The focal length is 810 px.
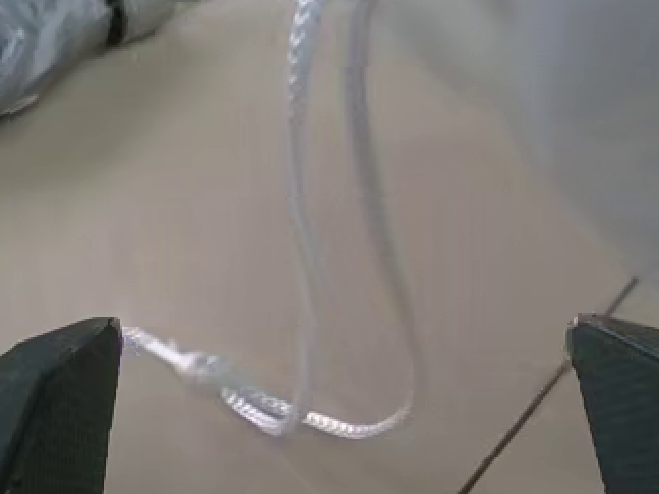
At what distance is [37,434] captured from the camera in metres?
0.067

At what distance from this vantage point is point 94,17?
27.9cm

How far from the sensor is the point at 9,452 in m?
0.064

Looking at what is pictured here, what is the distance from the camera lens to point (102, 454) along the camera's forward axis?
9.0 cm
